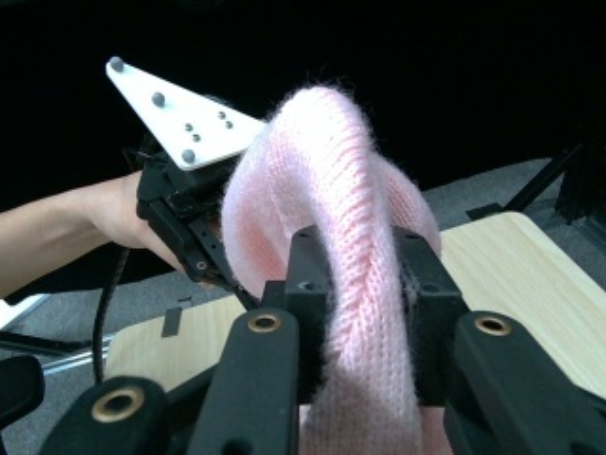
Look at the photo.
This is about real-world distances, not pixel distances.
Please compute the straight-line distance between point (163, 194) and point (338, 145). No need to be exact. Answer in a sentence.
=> The actual distance between point (163, 194) and point (338, 145) is close to 7 in.
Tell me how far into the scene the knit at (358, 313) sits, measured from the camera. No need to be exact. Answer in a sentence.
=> Measured from the camera, the knit at (358, 313) is 3 in away.
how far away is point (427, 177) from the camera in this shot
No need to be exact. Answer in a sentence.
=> The estimated depth of point (427, 177) from the camera is 52 in.
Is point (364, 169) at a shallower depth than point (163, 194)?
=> yep
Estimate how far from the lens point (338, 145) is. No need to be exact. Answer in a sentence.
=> Relative to the camera, point (338, 145) sits at a depth of 4 in.
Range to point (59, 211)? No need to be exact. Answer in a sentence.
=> Seen from the camera, point (59, 211) lies at a depth of 13 in.
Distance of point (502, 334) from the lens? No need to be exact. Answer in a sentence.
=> From the viewpoint of this photo, point (502, 334) is 3 in away.
